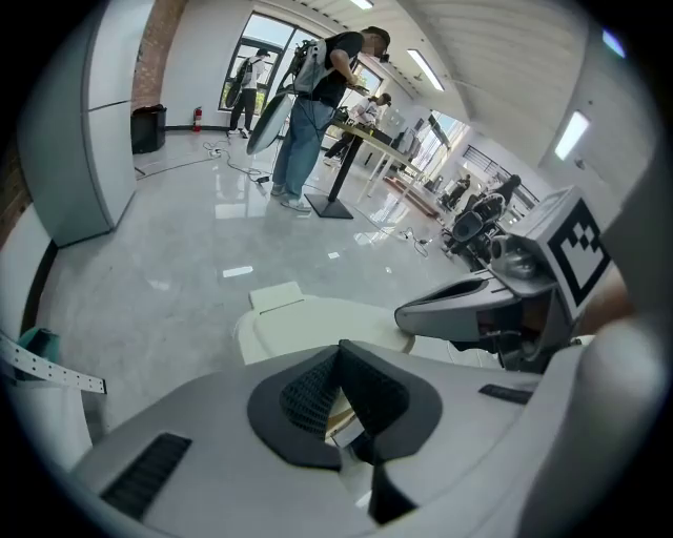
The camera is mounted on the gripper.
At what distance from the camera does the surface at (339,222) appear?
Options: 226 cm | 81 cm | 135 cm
135 cm
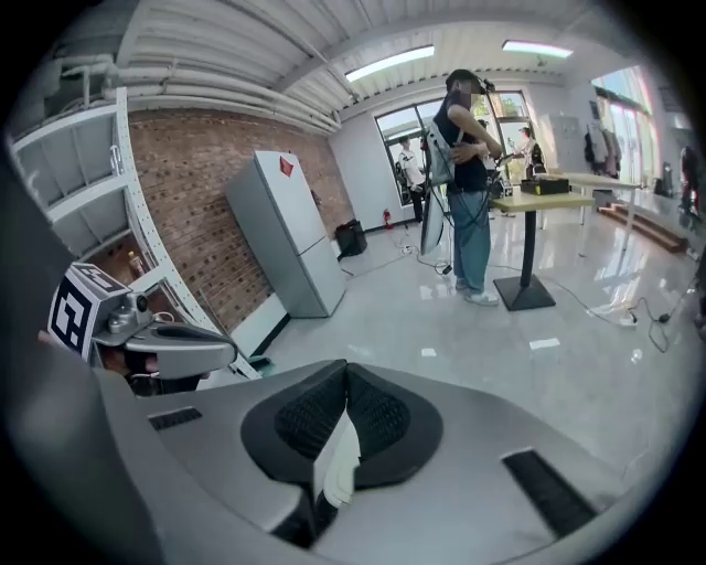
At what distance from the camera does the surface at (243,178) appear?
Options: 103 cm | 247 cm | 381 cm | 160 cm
103 cm
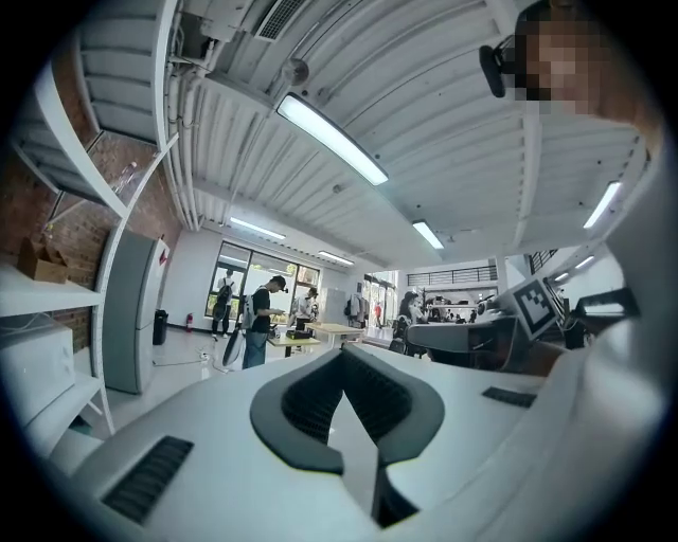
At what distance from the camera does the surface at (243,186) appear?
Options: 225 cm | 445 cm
225 cm
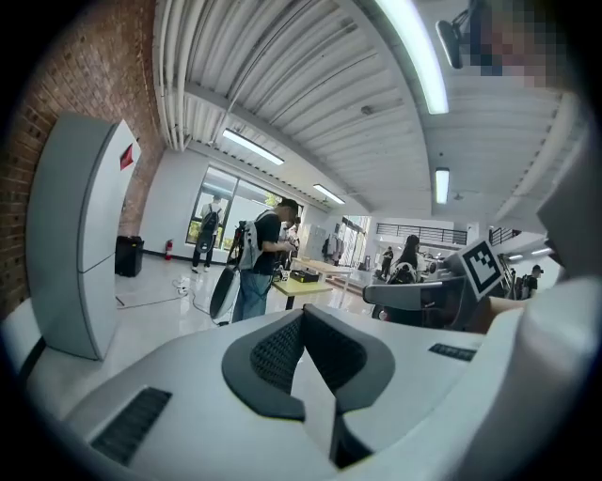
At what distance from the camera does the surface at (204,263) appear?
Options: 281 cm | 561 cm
281 cm
